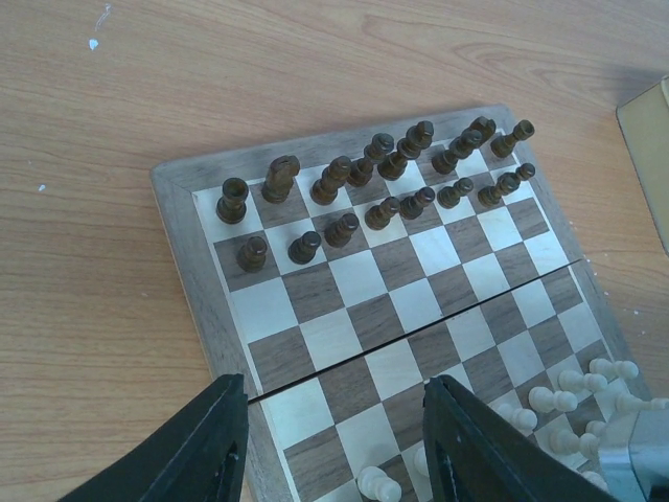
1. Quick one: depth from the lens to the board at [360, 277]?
The distance from the camera to the board at [360, 277] is 25 centimetres.
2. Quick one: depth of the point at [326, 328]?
The distance from the camera to the point at [326, 328] is 24 centimetres.
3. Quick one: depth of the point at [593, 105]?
The distance from the camera to the point at [593, 105] is 42 centimetres.
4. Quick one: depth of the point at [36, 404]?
The distance from the camera to the point at [36, 404] is 20 centimetres.
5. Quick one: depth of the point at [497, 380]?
The distance from the camera to the point at [497, 380] is 26 centimetres.
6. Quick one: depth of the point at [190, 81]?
The distance from the camera to the point at [190, 81] is 28 centimetres.
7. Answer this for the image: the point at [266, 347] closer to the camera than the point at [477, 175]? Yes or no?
Yes
